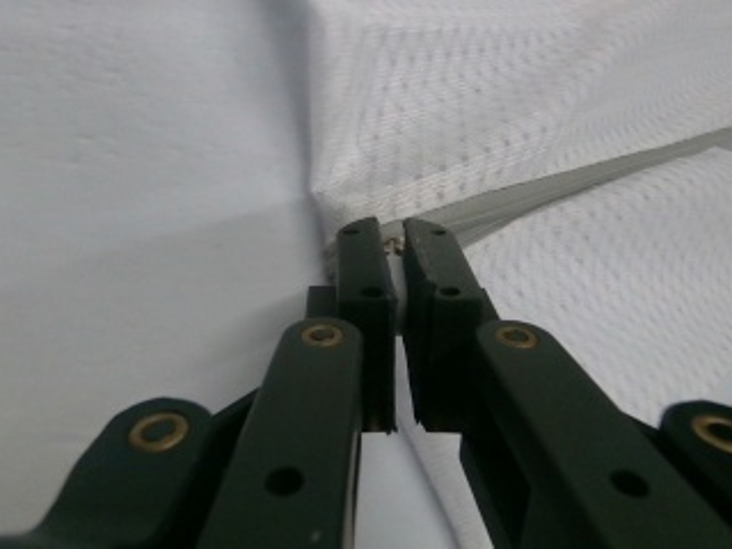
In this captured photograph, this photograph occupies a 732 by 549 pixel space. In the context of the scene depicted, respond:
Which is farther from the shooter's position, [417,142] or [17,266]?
[417,142]

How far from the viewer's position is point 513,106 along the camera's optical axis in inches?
6.58

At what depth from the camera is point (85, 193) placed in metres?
0.099

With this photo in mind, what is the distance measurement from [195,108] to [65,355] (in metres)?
0.061

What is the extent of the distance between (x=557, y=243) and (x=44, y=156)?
0.144 meters

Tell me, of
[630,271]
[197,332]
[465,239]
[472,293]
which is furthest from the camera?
[630,271]

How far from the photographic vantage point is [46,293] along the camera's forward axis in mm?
96

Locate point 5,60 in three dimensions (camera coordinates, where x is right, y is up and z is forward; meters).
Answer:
(-0.071, 0.042, 0.095)

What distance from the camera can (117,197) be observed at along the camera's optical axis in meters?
0.102

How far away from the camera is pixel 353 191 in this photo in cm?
12.0

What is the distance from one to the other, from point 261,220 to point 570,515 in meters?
0.091

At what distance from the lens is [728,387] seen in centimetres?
21.1

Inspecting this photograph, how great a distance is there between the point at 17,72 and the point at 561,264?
0.154 metres

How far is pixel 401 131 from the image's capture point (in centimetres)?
13.5

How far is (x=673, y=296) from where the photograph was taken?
19.6cm

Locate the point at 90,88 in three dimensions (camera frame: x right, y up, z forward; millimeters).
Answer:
(-58, 40, 103)

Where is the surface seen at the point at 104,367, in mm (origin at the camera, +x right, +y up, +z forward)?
(-54, -19, 99)

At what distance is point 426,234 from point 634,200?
0.425 ft

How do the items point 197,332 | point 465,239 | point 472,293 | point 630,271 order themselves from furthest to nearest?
point 630,271 > point 465,239 > point 197,332 > point 472,293

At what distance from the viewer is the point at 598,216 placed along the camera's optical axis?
178 millimetres

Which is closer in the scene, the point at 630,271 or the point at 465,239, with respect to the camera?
the point at 465,239

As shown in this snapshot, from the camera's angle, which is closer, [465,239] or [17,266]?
[17,266]
